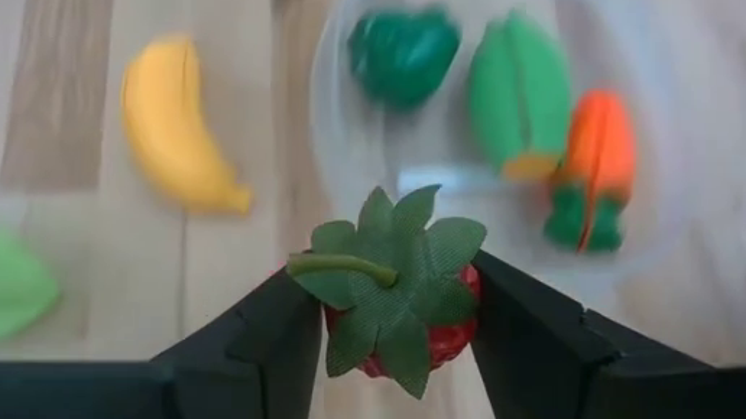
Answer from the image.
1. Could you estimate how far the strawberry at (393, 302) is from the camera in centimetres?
8.6
